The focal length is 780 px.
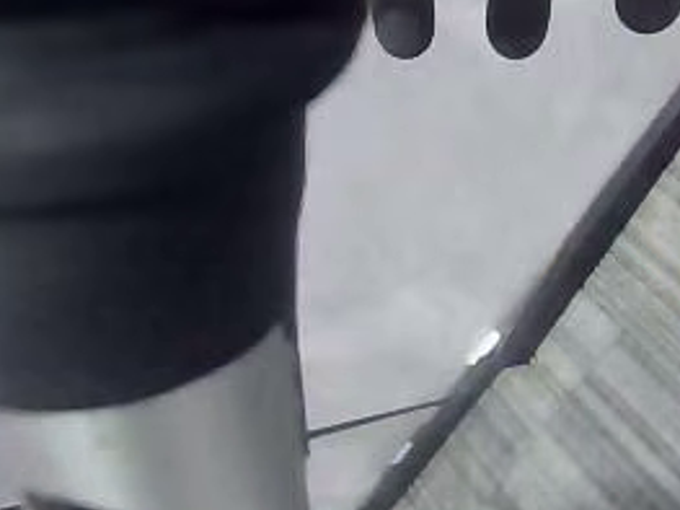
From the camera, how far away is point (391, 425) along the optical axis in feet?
2.31

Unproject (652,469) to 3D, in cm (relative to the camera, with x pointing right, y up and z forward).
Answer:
(26.9, -18.4, 65.3)

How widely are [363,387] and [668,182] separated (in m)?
0.32

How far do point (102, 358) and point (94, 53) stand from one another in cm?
2.1

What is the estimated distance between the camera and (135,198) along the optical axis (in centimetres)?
5.2

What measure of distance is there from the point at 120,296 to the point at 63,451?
0.01 metres

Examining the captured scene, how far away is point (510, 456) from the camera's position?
0.75 m

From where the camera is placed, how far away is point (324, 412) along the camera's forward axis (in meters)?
0.61

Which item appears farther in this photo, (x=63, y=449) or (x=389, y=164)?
(x=389, y=164)

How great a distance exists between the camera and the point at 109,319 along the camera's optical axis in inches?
2.16

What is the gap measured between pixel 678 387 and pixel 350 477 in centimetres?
30.5

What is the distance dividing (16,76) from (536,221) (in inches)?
23.25

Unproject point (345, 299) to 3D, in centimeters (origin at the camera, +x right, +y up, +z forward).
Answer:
(0.4, -2.8, 51.6)

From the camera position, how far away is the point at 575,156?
0.57 metres

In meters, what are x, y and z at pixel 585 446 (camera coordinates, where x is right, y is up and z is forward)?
(0.223, -0.173, 0.696)

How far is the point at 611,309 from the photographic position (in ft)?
2.24

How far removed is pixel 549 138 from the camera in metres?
0.54

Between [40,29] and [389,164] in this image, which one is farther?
[389,164]

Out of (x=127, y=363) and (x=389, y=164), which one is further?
(x=389, y=164)

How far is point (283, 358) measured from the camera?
6.6 centimetres
